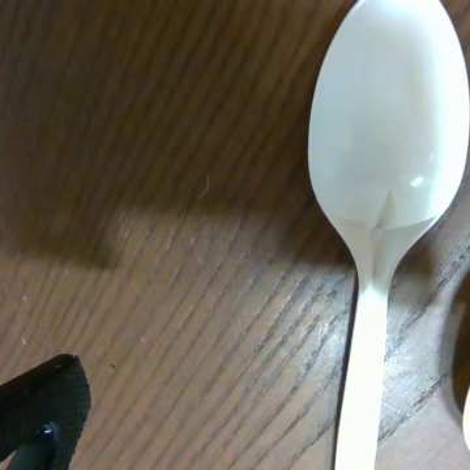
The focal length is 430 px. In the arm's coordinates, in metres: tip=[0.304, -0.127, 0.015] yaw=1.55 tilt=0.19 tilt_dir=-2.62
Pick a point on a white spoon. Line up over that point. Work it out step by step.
White spoon: at (391, 109)
Going straight down, the gripper lands at: (288, 327)
Offset right in the picture ≈ 0.025 m
Offset up in the picture ≈ 0.061 m
Picture right, in the arm's axes = (cos(yaw), sin(yaw)) = (cos(1.55), sin(1.55)) = (0.021, 1.000)
Picture up, in the arm's axes = (-sin(yaw), cos(yaw)) = (-1.000, 0.021)
Move = offset right × picture right + offset up × picture up = 0.025 × (0.021, 1.000) + 0.061 × (-1.000, 0.021) = (-0.060, 0.026) m
New position = tip + move = (0.304, -0.127) + (-0.060, 0.026) = (0.244, -0.101) m
Length of the move = √((-0.060)² + 0.026²) = 0.065 m
Already lined up (within 0.02 m)? 0.065 ≥ 0.02, so no
